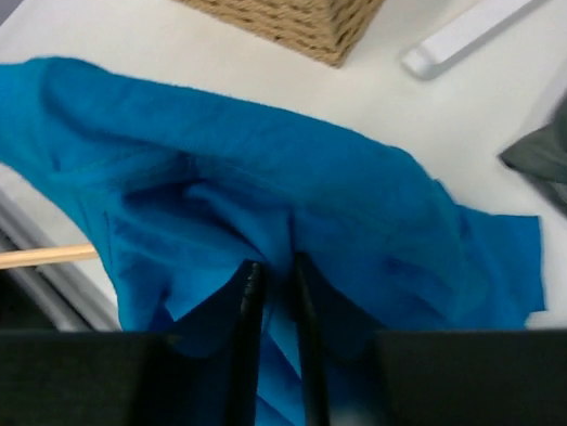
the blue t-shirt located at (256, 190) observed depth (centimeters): 12.3
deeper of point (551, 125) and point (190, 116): point (551, 125)
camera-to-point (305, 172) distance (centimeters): 11.5
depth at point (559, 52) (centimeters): 36.8
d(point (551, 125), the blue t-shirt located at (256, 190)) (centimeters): 30.9
